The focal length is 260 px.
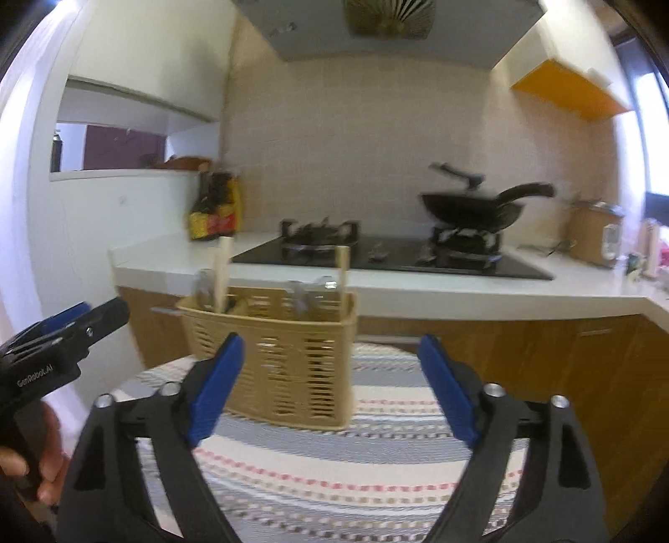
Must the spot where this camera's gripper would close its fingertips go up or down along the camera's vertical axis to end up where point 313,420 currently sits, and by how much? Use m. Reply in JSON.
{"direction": "down", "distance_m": 0.130}

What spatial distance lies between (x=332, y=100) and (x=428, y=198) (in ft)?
1.906

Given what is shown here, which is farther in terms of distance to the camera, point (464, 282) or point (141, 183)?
point (141, 183)

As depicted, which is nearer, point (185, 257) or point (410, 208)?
point (185, 257)

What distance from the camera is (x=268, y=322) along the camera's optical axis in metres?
0.213

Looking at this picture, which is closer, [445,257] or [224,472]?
[224,472]

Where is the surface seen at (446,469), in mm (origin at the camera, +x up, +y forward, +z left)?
(-200, 184, -115)

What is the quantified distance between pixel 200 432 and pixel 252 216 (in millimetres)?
1037

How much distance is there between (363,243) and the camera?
0.718m

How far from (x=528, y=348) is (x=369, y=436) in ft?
1.275

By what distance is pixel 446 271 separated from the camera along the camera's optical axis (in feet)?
1.497

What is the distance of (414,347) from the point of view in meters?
0.416

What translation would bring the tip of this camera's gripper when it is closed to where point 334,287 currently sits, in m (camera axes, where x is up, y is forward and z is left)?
(0.019, 0.147, 0.000)

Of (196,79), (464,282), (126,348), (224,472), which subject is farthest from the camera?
(196,79)

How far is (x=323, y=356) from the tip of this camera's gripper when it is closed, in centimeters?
10.0

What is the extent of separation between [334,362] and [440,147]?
2.979 ft

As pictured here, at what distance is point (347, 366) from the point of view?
227 mm

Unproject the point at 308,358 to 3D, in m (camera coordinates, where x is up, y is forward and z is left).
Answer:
(-0.079, 0.223, 0.023)

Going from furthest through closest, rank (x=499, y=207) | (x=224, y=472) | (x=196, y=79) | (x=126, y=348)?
(x=196, y=79), (x=126, y=348), (x=499, y=207), (x=224, y=472)

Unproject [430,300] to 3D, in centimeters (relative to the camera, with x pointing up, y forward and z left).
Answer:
(-4.6, 38.0, -15.2)

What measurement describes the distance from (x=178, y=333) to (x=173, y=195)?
1.565 ft

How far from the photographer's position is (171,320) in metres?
0.500

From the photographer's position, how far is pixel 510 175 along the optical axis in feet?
2.618

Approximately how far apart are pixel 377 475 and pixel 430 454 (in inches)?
2.45

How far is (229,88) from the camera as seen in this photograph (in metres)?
0.864

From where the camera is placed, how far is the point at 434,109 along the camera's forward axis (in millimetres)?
785

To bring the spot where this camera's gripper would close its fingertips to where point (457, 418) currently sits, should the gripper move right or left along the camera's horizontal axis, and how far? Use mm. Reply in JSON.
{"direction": "right", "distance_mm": 40}
